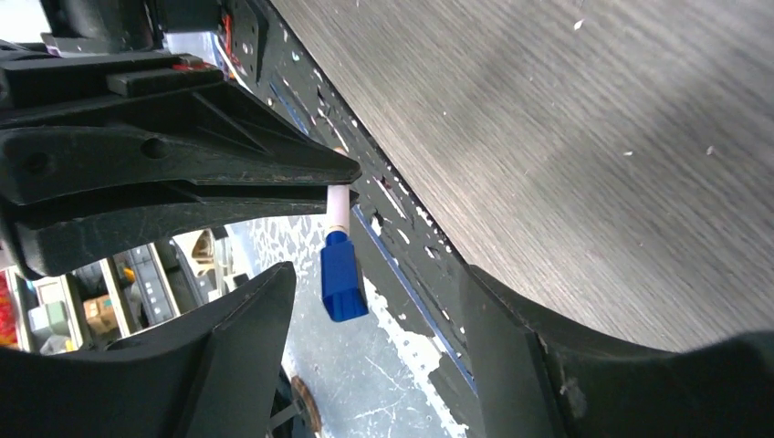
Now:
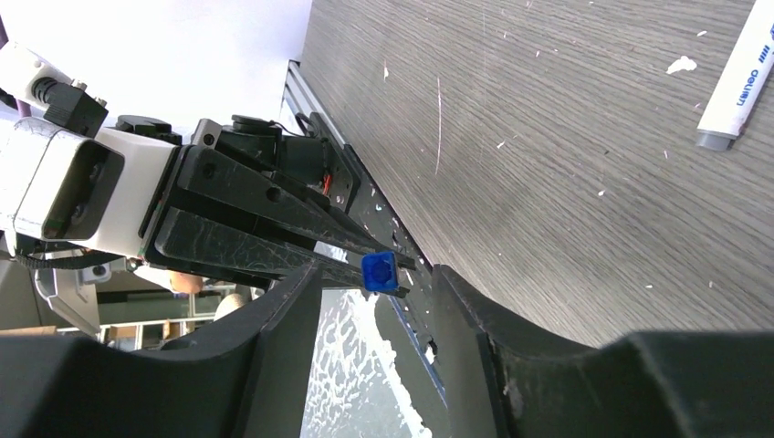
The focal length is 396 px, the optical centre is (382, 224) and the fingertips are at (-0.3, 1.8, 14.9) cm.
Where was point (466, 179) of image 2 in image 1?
[397, 11]
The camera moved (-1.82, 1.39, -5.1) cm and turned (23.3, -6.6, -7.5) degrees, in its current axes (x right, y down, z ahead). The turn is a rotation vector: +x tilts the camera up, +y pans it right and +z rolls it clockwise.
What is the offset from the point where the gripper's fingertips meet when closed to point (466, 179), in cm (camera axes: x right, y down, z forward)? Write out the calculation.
Match in image 1: (397, 11)
Lens distortion: small, but the parallax is too slight for a reliable depth
Depth by eye ≈ 28.9 cm
Right of the camera = (x − centre x) × depth / focal length = (466 − 382) × 28.9 / 396 = 6.1 cm
Down from the camera = (y − centre y) × depth / focal length = (179 − 224) × 28.9 / 396 = -3.3 cm
From the fingertips = (right, down, depth) − fingertips = (6.1, -3.3, 28.9) − (-0.3, 1.8, 14.9) = (6.4, -5.1, 14.0) cm
If I closed now, would that point be between the fingertips? no
